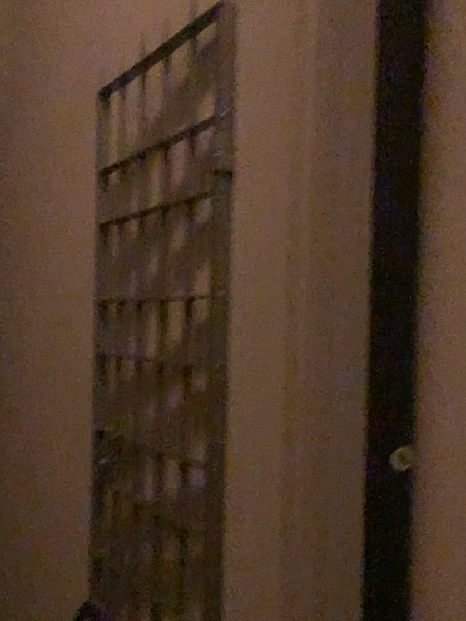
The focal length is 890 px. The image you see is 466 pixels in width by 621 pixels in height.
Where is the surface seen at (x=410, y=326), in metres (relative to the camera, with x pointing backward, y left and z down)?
(-1.67, -0.33, 0.03)

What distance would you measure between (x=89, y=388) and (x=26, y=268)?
1.21 meters

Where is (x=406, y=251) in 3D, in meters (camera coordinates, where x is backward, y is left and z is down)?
(-1.62, -0.31, -0.11)

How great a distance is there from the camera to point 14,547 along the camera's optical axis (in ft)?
12.8

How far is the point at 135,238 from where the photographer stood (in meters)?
2.40

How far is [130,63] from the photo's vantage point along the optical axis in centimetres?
242

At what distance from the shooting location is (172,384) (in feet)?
6.86

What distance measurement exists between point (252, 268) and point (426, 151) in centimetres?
43

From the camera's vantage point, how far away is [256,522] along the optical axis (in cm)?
157

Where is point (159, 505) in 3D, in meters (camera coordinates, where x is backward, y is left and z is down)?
(-2.14, 0.18, 0.48)

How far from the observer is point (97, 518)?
8.79 ft

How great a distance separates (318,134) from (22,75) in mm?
2907

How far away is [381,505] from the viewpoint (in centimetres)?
165

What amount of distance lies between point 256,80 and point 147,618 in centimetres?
134

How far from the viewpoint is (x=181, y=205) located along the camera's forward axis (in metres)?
2.06

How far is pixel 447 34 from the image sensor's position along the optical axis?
1805 millimetres
